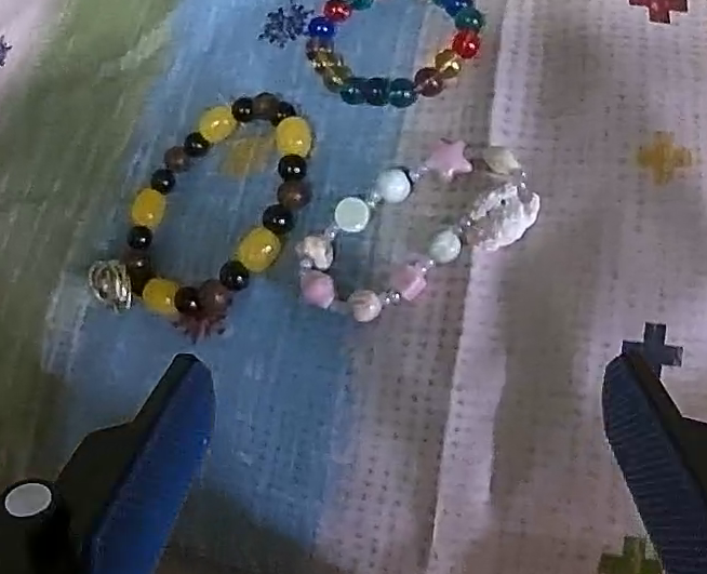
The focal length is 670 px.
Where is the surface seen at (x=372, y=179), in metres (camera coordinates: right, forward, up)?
(0.006, 0.209, 0.034)

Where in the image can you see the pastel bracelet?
(421,231)

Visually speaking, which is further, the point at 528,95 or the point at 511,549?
the point at 528,95

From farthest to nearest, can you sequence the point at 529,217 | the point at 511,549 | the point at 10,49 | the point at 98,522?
the point at 10,49
the point at 529,217
the point at 511,549
the point at 98,522

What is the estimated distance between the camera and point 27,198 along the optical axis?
10.44 inches

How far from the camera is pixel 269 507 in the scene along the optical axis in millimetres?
191

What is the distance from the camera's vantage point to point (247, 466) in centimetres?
19.7

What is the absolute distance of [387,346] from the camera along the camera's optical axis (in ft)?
0.629

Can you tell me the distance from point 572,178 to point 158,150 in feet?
0.514

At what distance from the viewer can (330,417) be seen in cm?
19.2

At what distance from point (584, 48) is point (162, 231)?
160mm

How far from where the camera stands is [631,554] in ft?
0.483

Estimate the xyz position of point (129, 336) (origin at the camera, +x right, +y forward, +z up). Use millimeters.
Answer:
(-79, 226, -19)

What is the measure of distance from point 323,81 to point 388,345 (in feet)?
0.324

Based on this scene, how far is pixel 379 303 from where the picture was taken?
0.193 metres

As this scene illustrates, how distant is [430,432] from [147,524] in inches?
4.12

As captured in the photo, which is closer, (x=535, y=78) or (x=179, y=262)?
(x=535, y=78)

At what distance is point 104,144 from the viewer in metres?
0.261
